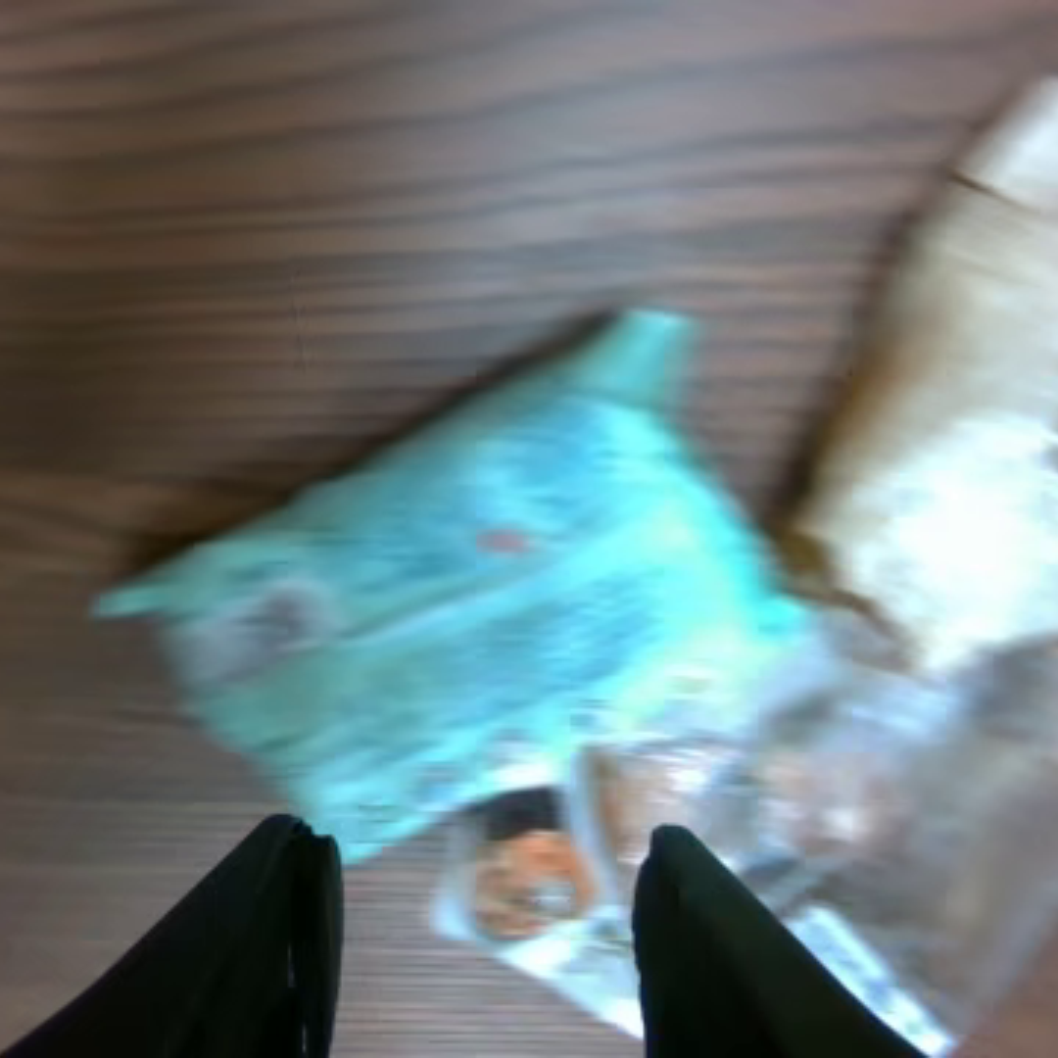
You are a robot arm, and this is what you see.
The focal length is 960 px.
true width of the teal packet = 7.9 centimetres
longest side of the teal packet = 11.4 centimetres
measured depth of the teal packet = 19.0 centimetres
